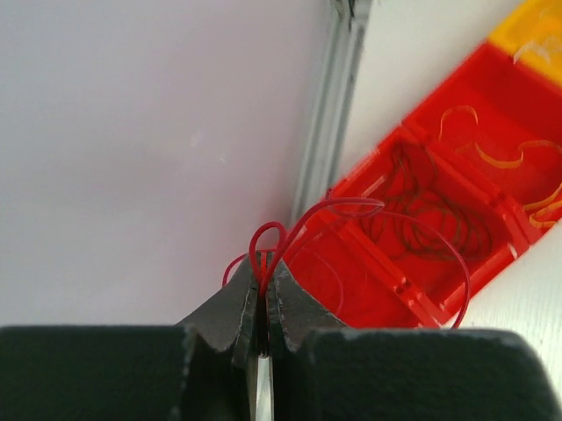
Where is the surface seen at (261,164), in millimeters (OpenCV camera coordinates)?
(-22, -51, 421)

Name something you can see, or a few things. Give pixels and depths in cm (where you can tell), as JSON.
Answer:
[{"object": "thin red cable", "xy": [342, 203]}, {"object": "red bin", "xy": [385, 290], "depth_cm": 42.6}, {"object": "metal frame post", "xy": [328, 96], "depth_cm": 54.8}]

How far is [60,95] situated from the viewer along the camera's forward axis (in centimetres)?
18.5

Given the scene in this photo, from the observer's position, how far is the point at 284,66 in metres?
0.438

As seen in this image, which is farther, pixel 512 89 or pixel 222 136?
pixel 512 89

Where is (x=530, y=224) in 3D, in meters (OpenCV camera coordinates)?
(0.245, 0.014, 0.369)

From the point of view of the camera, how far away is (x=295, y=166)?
529 mm

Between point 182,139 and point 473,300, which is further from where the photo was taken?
point 473,300

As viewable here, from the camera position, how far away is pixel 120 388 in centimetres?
2.8

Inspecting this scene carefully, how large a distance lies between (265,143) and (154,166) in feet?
0.616

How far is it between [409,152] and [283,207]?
0.179 meters

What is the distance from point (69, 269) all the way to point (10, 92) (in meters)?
0.101

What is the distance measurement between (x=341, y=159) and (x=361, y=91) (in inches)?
3.76

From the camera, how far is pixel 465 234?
42.6 cm

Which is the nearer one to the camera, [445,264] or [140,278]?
[140,278]

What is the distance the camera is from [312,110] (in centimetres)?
55.4

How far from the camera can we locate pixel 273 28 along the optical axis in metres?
0.389

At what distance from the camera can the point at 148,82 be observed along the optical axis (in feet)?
0.781
